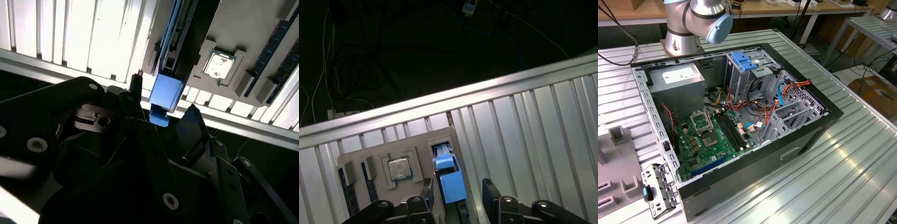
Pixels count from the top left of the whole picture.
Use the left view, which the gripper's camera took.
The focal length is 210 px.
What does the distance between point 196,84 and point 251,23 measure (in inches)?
4.21

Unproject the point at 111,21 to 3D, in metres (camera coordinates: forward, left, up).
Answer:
(0.290, 0.054, 0.126)

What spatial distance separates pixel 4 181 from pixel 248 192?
0.10 metres

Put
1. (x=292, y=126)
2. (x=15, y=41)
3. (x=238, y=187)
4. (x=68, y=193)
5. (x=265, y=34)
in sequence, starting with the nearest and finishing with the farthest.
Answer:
1. (x=68, y=193)
2. (x=238, y=187)
3. (x=265, y=34)
4. (x=15, y=41)
5. (x=292, y=126)

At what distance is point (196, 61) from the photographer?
0.15 m

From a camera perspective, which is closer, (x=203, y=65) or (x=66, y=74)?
(x=203, y=65)

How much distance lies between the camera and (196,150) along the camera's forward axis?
4.89 inches

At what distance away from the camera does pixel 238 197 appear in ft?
0.27

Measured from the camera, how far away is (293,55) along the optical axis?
0.28 m

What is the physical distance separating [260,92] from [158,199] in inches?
12.19

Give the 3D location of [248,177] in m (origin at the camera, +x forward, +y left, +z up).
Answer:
(0.108, -0.052, -0.035)

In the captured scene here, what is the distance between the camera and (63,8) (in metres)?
0.28

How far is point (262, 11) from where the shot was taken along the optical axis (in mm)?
266

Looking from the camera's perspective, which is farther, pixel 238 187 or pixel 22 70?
pixel 22 70

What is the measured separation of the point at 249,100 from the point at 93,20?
0.867 feet

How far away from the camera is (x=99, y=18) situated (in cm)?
28.9

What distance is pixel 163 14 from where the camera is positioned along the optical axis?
0.28m
